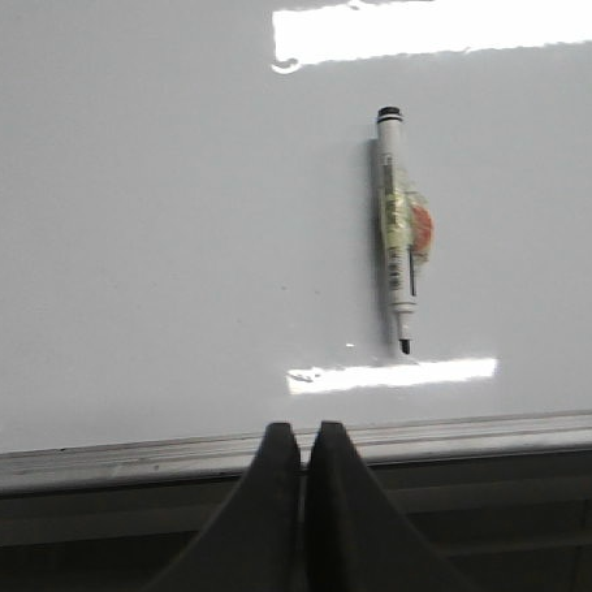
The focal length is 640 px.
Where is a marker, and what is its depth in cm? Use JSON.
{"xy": [396, 208], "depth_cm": 34.3}
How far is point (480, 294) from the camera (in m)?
0.365
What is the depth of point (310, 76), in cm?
37.4
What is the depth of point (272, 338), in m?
0.352
